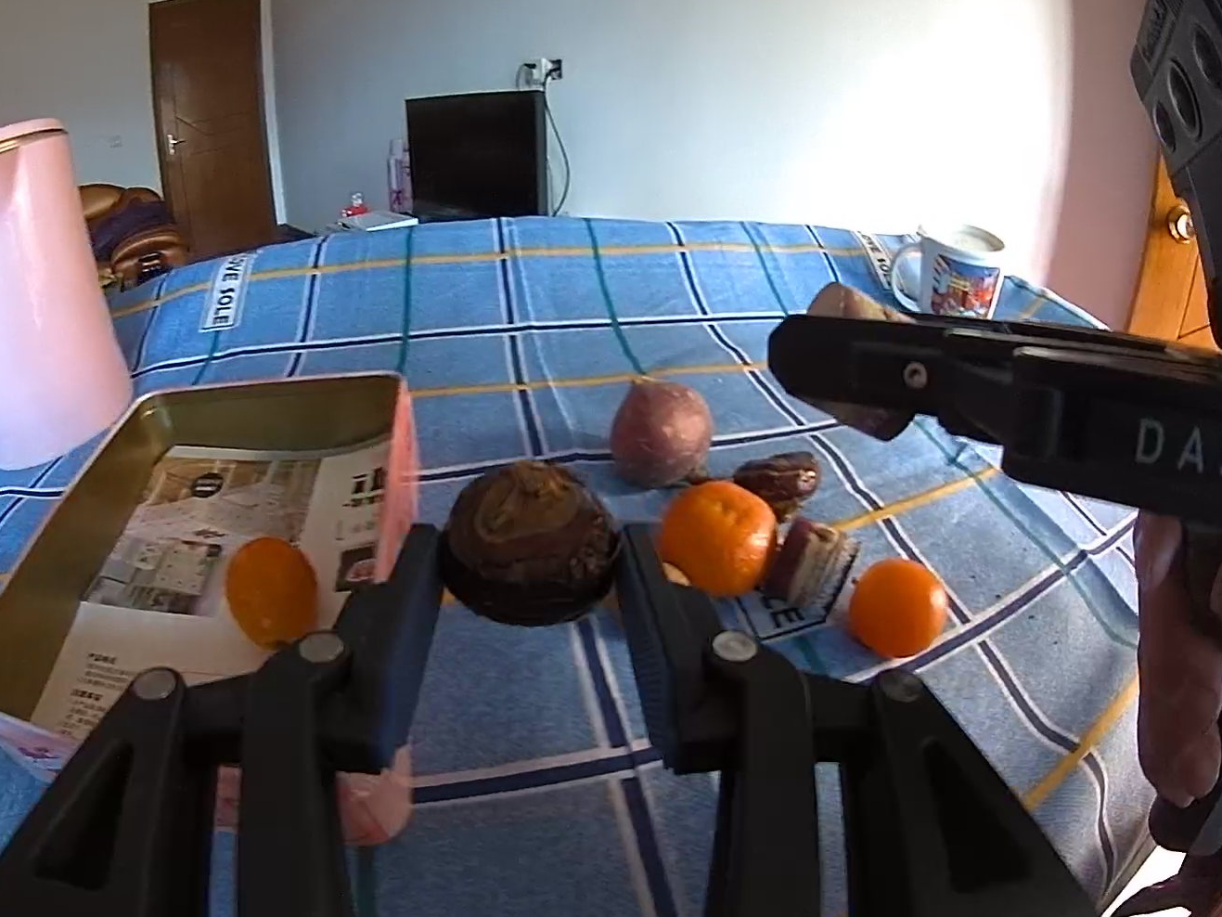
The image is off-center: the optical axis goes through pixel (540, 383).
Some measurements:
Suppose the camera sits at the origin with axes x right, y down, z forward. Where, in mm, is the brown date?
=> [106, 34, 224]
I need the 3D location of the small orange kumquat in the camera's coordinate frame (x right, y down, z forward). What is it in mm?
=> [-85, 65, 169]
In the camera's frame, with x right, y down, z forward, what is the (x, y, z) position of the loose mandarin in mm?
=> [67, 50, 187]
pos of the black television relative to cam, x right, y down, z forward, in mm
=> [-169, -797, 1772]
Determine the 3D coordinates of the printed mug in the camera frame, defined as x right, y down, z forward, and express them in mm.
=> [373, -108, 387]
